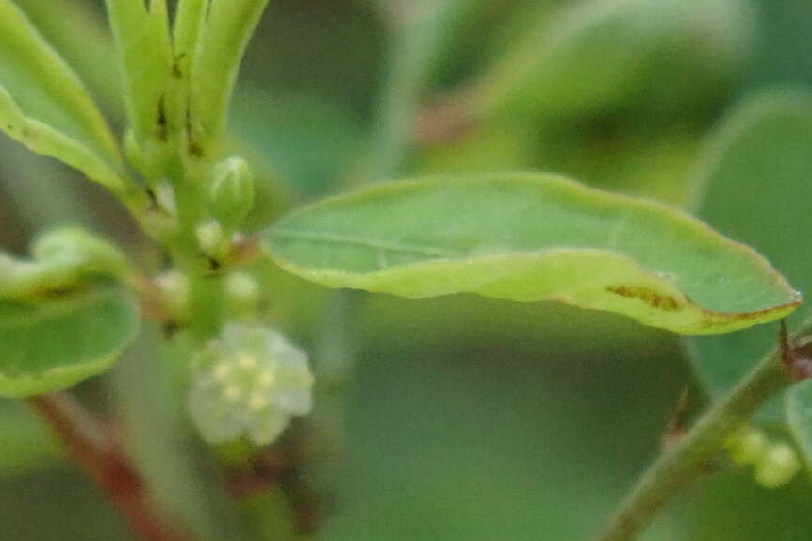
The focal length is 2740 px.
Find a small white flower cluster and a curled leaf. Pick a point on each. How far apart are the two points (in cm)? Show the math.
Small white flower cluster: at (249, 384), depth ≈ 7.0 cm
Curled leaf: at (531, 251), depth ≈ 6.3 cm
Offset across the image ≈ 0.7 cm
Depth offset = 7.0 − 6.3 = 0.7 cm
Straight-line distance = √(offset across the image² + depth offset²) = √(0.7² + 0.7²) = 1.0 cm
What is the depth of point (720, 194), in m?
0.076
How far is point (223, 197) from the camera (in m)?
0.067
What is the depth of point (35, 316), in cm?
6.7
